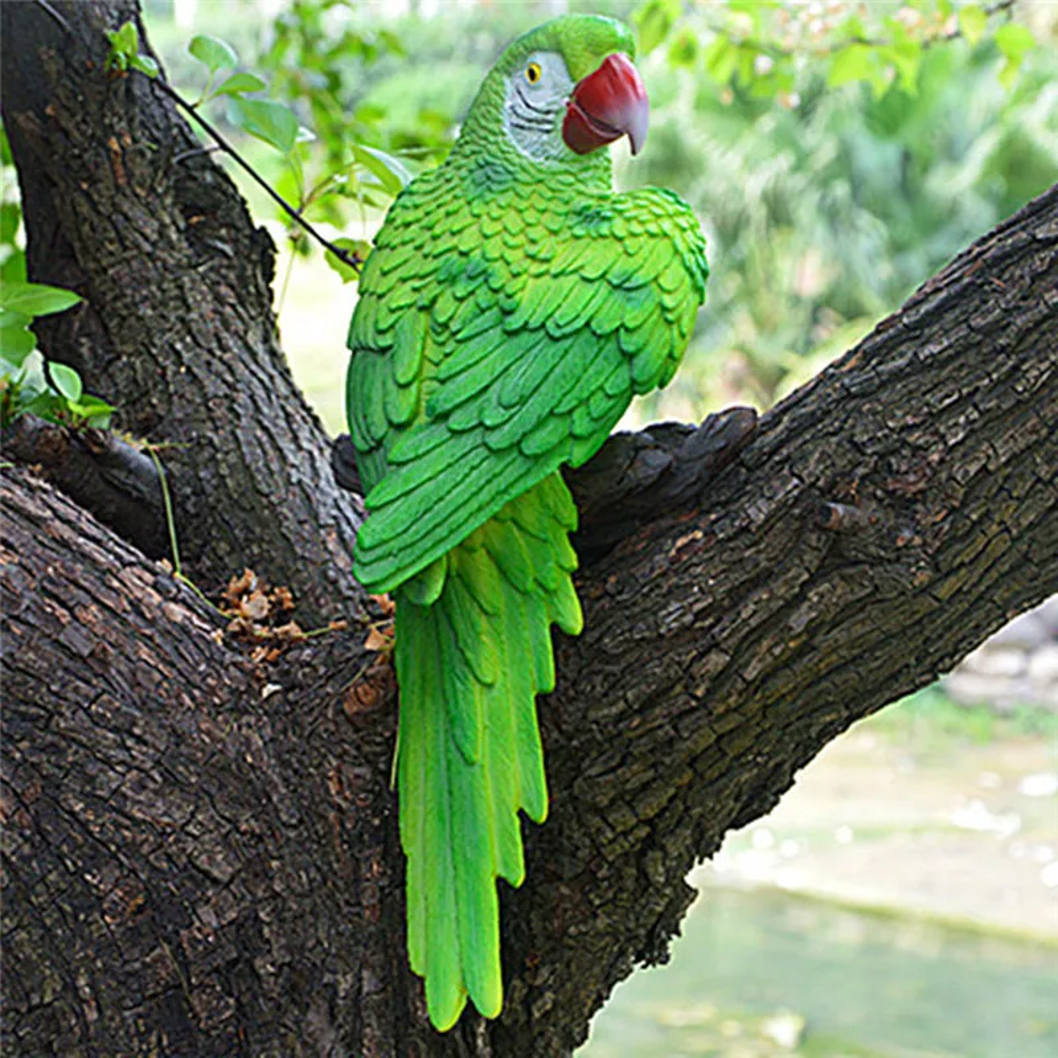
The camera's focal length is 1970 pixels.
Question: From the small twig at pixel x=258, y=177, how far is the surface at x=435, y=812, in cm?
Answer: 29.7 cm

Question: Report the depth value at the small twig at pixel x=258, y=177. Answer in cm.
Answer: 79.7 cm

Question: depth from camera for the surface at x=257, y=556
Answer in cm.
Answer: 79.5 cm

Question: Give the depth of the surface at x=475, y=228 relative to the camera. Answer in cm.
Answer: 67.0 cm

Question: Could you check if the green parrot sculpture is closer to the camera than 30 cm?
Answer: no

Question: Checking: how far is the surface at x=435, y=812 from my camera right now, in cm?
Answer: 63.1 cm

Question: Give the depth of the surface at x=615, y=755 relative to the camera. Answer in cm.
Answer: 66.2 cm

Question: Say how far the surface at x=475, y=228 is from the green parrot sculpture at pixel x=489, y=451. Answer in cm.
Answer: 8.8 cm

